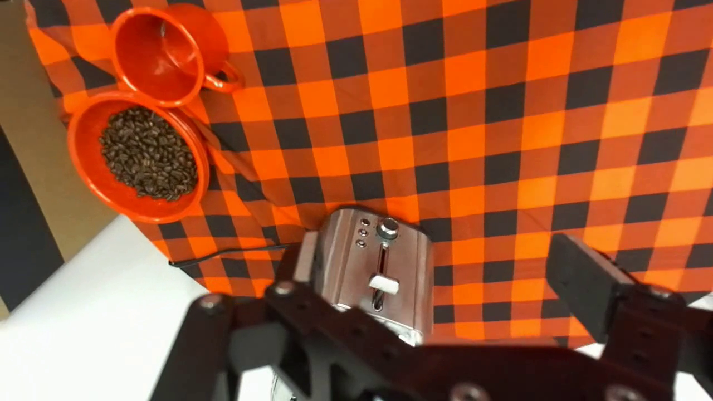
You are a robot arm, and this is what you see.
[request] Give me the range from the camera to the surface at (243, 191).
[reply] The range from the camera to the surface at (243, 191) is 0.533 metres.
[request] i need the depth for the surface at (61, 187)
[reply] The depth of the surface at (61, 187) is 0.863 metres.
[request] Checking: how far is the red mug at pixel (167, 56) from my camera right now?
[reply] From the lens, the red mug at pixel (167, 56) is about 0.443 metres away.
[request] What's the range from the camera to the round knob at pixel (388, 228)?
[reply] The round knob at pixel (388, 228) appears at a camera distance of 0.485 metres.
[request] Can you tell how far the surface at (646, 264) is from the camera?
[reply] The surface at (646, 264) appears at a camera distance of 0.515 metres.
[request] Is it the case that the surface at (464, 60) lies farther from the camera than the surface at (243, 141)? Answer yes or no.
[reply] no
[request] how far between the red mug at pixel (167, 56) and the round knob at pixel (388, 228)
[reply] The estimated distance from the round knob at pixel (388, 228) to the red mug at pixel (167, 56) is 0.310 metres.
